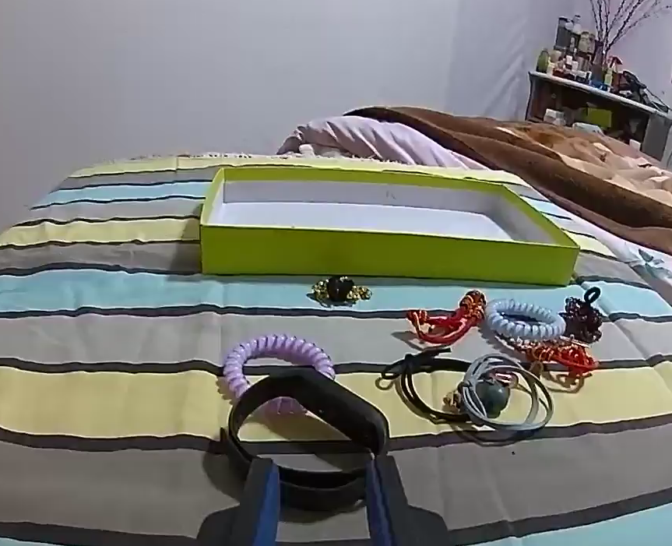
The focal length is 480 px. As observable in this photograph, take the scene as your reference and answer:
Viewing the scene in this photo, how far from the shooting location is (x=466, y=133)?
33.45 inches

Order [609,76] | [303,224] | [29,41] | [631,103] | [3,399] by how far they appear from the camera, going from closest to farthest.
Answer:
1. [3,399]
2. [303,224]
3. [29,41]
4. [631,103]
5. [609,76]

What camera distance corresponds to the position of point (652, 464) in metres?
0.187

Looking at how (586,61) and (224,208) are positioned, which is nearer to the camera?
(224,208)

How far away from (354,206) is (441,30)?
1.726 m

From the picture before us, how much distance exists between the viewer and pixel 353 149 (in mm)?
834

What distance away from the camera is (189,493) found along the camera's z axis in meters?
0.159

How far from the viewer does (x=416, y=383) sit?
0.232 meters

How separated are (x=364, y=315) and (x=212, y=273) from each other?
106 millimetres

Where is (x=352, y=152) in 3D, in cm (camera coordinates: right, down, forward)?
(3.0, -21.6, 83.9)

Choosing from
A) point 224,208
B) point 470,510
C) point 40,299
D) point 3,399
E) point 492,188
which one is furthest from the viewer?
point 492,188

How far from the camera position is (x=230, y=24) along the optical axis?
4.269 feet

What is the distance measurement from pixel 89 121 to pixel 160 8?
378 mm

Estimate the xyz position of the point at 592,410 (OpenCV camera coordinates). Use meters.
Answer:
(0.139, 0.069, 0.224)

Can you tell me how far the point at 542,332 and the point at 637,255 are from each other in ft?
1.356

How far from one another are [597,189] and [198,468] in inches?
32.44

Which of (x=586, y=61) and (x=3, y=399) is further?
(x=586, y=61)

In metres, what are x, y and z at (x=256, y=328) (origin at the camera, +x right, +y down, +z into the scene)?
(-0.044, 0.030, 0.262)

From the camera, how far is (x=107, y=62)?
3.717ft

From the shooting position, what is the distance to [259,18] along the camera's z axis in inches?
53.15

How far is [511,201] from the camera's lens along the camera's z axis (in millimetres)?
445

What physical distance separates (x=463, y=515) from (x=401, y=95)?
186.8cm

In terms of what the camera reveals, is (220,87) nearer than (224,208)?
No
